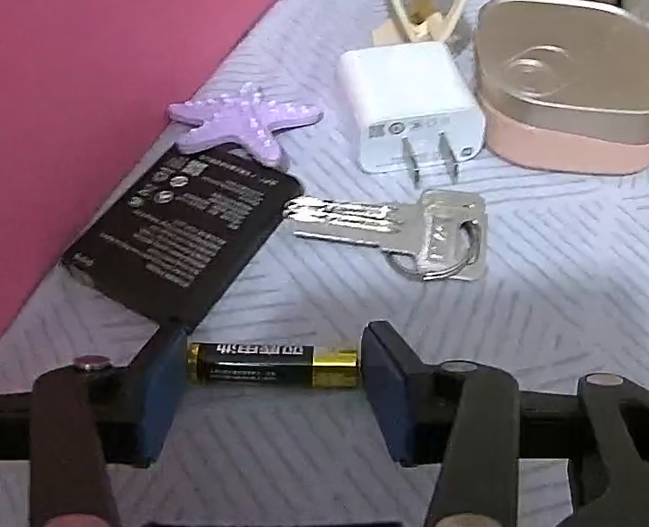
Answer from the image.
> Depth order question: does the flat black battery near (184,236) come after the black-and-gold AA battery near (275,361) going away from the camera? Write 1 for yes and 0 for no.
1
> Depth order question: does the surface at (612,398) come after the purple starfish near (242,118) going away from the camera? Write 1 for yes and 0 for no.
0
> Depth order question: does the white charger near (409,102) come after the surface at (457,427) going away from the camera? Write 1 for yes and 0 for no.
1
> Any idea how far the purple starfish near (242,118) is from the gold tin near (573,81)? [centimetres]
Approximately 11.0 cm.
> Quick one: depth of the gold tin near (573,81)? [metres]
Approximately 0.197 m.
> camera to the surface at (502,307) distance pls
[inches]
Approximately 7.0 in.
